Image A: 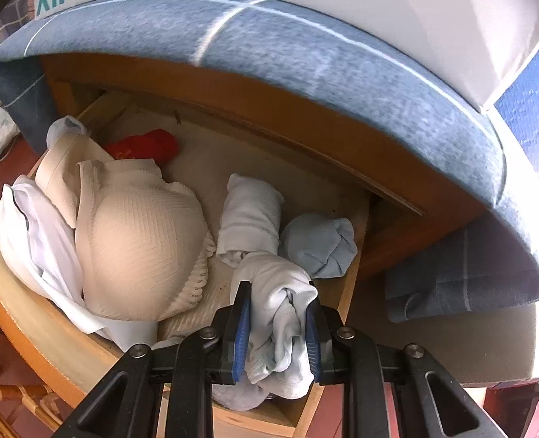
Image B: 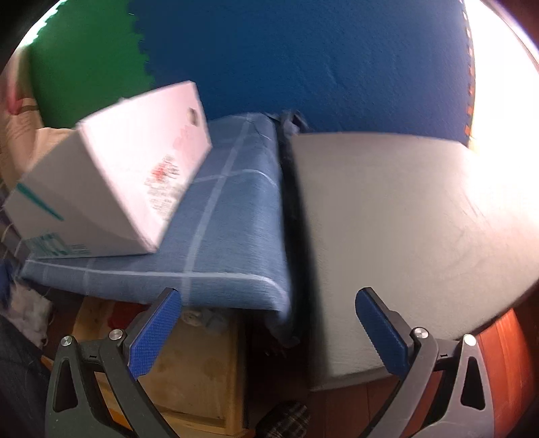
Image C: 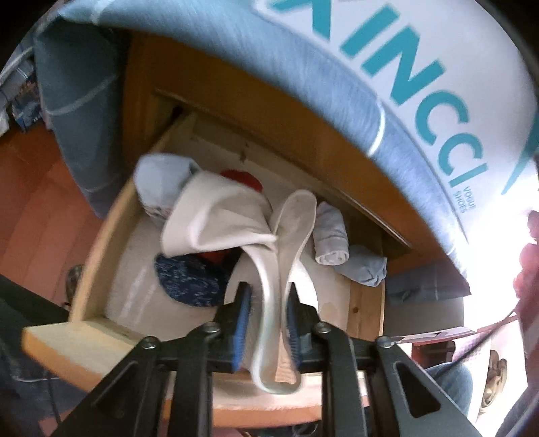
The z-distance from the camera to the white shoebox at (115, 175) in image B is 11 cm.
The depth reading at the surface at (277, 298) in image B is 13 cm.
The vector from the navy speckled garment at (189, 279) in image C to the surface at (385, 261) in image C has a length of 27 cm.
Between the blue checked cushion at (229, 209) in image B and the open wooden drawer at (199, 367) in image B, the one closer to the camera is the blue checked cushion.
